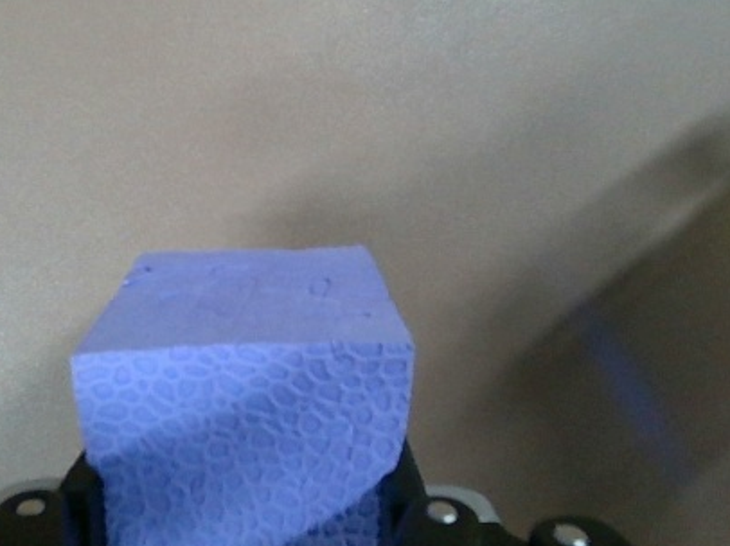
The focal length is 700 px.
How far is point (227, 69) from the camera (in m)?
0.256
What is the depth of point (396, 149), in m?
0.264
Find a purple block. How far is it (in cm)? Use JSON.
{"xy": [241, 378], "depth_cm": 11.9}
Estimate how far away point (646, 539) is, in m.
0.278
